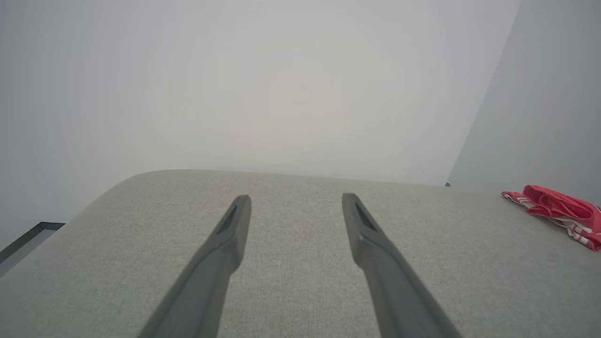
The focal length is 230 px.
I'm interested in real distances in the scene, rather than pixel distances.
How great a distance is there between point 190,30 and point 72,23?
28.3cm

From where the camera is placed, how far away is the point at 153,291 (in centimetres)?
22.4

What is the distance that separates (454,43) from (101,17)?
86.0 centimetres

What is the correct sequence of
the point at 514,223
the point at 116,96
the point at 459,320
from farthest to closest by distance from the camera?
the point at 116,96 → the point at 514,223 → the point at 459,320

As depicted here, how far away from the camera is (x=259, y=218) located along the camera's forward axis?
1.098ft

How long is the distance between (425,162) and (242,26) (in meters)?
0.647

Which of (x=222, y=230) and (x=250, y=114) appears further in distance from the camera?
(x=250, y=114)

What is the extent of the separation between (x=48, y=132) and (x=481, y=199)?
111.9 cm

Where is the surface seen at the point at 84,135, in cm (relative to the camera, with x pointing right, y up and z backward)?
(-62.0, 7.8, -64.0)

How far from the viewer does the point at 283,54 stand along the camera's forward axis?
56.9cm

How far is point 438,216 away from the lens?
1.224 feet

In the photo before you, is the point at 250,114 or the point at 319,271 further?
the point at 250,114

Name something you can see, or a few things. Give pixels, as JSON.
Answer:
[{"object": "garment", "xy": [558, 211]}]

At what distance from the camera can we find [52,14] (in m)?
0.495

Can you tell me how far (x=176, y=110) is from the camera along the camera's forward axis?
62.1 cm

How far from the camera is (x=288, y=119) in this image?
64.4cm

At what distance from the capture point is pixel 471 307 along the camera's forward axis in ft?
0.767

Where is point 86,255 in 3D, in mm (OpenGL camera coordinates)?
(-254, -110, -262)
